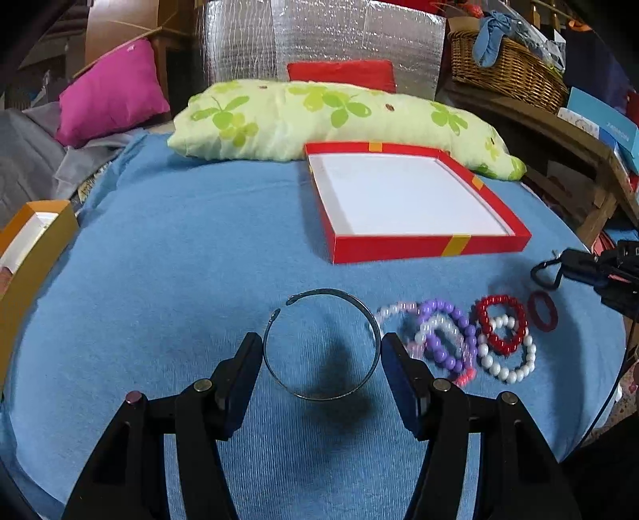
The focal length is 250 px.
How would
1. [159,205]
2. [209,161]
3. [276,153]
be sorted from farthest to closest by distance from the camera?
[209,161]
[276,153]
[159,205]

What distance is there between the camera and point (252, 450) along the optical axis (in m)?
0.114

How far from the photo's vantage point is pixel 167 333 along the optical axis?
160mm

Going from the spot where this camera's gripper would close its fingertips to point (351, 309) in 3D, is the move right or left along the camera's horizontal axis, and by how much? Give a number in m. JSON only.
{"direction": "right", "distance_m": 0.024}

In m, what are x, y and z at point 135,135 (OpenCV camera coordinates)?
(-0.499, -0.377, 0.443)

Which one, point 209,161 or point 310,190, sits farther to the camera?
point 209,161

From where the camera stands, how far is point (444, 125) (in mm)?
371

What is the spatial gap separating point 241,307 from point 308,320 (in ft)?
0.174

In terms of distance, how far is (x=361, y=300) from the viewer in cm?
18.9

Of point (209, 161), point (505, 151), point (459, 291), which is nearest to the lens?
point (459, 291)

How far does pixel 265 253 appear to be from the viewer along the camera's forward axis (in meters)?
0.224

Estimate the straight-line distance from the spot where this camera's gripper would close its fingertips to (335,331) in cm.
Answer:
4.2

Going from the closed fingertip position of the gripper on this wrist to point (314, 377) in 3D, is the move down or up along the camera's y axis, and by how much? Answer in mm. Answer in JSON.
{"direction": "down", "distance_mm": 31}

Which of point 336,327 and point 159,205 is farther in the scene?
point 159,205

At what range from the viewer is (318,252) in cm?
22.8

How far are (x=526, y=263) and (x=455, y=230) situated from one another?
0.114 meters

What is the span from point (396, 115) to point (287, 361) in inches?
17.57

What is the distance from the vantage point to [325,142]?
37.9 cm

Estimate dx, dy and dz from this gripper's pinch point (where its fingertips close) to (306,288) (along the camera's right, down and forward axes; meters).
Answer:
(-0.010, -0.023, 0.065)

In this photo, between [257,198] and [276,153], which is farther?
[276,153]

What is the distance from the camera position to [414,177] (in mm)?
347

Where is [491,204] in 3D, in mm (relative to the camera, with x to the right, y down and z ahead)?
(262, -107, 294)

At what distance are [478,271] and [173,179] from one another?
477mm

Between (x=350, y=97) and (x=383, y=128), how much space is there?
0.281 ft

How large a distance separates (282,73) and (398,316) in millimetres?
1019

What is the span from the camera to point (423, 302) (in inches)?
6.96

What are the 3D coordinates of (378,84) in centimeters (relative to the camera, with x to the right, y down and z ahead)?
(22.7, -72.8, 71.3)
